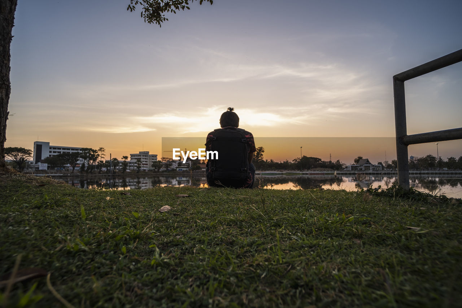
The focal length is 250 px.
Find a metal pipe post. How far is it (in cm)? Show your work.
Pixel: (400, 133)
Edges: (397, 78), (404, 189)
Apparent size = √((404 − 397)² + (189 − 78)²) = 111 px
True size ≈ 98.0 cm
Depth = focal length × true size / apparent size = 250 × 98.0 / 111 = 220.7 cm
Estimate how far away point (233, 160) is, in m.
3.24
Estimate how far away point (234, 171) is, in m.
3.25
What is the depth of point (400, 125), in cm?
223.6
